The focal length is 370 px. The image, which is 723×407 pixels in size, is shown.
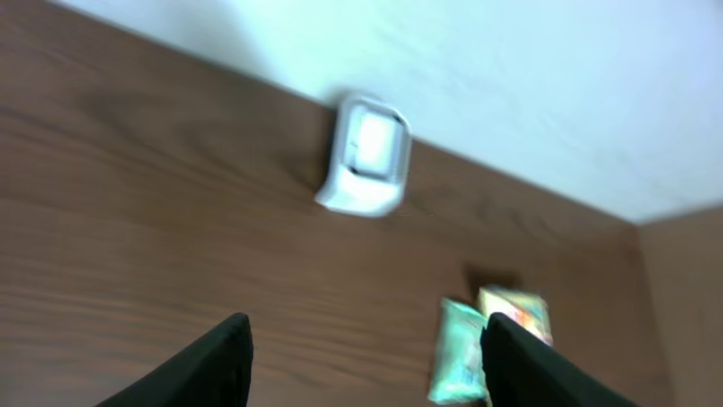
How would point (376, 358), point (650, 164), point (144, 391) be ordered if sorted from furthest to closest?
point (650, 164) > point (376, 358) > point (144, 391)

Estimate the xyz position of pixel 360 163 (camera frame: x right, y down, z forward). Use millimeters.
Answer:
(-5, -47, 423)

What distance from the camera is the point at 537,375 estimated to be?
65 millimetres

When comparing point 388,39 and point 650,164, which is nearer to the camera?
point 388,39

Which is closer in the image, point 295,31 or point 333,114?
point 295,31

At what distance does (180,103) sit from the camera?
0.400m

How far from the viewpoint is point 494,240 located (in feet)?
1.995

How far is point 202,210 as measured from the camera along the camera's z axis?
38.2 centimetres

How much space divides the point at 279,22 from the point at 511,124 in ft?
1.142

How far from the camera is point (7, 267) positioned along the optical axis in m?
0.293

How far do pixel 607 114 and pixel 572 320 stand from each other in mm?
372

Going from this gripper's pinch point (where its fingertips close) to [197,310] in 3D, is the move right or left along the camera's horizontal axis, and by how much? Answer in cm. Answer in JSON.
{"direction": "left", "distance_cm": 16.2}

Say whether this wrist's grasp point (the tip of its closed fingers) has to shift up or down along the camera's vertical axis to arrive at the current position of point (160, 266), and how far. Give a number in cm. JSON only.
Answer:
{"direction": "down", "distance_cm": 2.5}

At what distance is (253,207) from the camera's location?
1.349 feet

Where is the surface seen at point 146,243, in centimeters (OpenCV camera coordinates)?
(-20.9, 3.7, 34.7)

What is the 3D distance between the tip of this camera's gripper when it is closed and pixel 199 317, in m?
0.312

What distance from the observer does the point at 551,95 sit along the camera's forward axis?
471mm

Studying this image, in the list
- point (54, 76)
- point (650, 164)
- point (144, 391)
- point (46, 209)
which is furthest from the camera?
point (650, 164)

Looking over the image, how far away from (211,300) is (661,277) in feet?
3.125

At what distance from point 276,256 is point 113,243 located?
0.154m

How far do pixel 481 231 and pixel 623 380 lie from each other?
0.428 metres

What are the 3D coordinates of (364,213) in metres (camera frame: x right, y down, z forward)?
(-0.001, 0.011, 0.487)

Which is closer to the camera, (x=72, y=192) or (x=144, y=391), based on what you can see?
(x=144, y=391)

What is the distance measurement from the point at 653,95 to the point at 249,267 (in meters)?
0.535

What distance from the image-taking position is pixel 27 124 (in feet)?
1.067

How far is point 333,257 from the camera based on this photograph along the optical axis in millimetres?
447

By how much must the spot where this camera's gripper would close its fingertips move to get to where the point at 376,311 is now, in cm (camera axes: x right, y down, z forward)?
(1.5, 9.9, 36.1)
